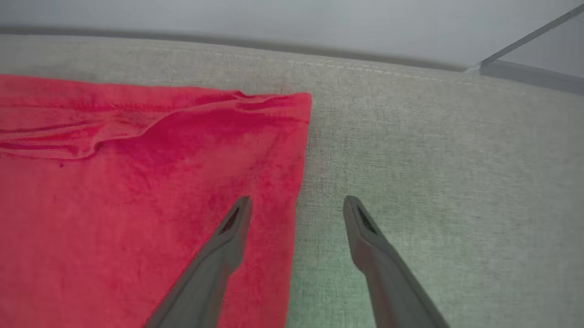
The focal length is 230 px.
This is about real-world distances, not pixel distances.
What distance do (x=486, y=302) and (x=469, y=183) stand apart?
0.092 meters

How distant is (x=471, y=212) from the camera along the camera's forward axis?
0.182 meters

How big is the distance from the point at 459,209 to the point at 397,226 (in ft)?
0.198

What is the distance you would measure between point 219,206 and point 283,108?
0.089 m

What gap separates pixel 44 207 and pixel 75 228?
0.100 feet

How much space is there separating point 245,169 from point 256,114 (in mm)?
45

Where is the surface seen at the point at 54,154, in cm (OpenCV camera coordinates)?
(-17.5, -0.7, 16.0)

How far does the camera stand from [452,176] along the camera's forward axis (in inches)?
7.17

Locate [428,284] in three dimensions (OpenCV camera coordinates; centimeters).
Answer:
(10.4, 9.2, 16.7)

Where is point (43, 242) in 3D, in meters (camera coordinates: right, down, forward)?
(-0.170, 0.054, 0.146)

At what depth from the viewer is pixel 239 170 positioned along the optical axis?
170 millimetres

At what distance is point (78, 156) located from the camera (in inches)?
6.30

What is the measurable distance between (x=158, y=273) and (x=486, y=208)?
0.258m

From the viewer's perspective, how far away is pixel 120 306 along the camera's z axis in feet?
0.470

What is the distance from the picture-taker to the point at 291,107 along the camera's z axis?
0.580 ft

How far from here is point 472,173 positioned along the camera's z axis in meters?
0.183

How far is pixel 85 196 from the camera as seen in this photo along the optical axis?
15.7cm

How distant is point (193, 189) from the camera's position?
16.7cm
